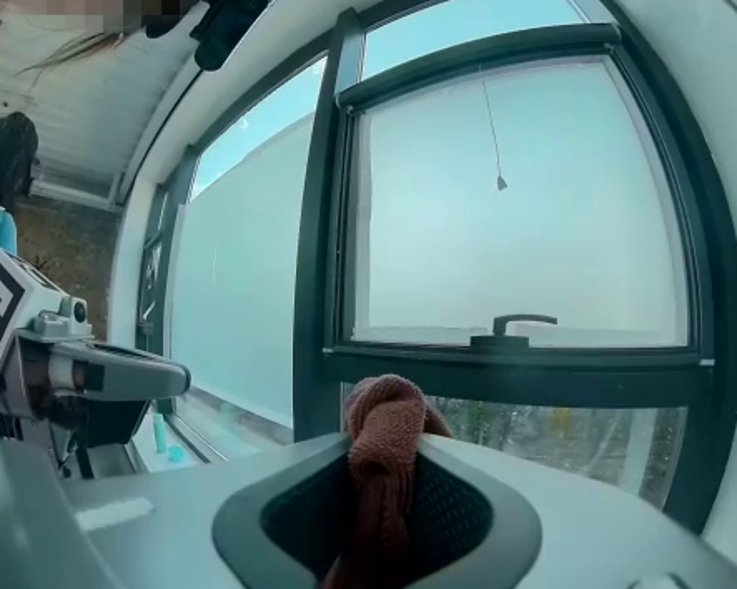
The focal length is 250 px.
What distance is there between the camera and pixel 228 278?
997mm

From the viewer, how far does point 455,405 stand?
0.497 metres

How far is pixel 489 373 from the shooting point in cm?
39.1

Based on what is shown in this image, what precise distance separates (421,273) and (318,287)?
24.3 cm

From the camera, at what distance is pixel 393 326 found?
570mm

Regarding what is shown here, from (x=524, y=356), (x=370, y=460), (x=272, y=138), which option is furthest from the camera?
(x=272, y=138)

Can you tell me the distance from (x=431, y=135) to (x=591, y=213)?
391mm

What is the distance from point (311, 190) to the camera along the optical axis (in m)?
0.623

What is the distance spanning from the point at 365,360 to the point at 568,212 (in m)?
0.506

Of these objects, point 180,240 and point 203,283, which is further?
point 180,240

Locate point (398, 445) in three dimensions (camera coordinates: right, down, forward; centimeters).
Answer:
(1.0, 5.0, 7.5)

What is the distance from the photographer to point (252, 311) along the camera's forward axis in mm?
885

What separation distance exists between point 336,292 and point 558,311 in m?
0.473

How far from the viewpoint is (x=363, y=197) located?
63.9cm

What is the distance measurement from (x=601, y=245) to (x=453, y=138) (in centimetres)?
38.5

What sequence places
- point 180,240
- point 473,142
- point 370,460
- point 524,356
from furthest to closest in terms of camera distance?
point 180,240, point 473,142, point 524,356, point 370,460

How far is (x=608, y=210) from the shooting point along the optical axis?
1.121ft

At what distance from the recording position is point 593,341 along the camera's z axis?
0.345 m

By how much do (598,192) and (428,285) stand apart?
0.390 meters

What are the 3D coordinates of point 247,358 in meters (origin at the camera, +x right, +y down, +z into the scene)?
(-0.468, 0.239, 0.902)

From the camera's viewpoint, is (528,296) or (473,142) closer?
(528,296)

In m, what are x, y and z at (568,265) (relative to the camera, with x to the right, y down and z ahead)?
(0.361, -0.059, 0.380)

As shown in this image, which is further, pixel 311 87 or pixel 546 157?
pixel 311 87
